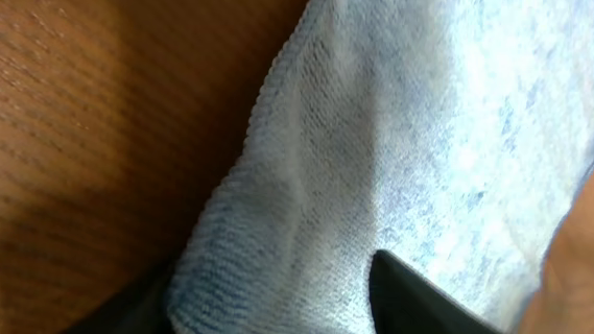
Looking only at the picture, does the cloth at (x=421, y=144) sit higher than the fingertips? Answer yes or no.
Yes.
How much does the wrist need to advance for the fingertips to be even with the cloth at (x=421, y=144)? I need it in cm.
6.1 cm.
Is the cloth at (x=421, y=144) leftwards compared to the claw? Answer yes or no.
No.
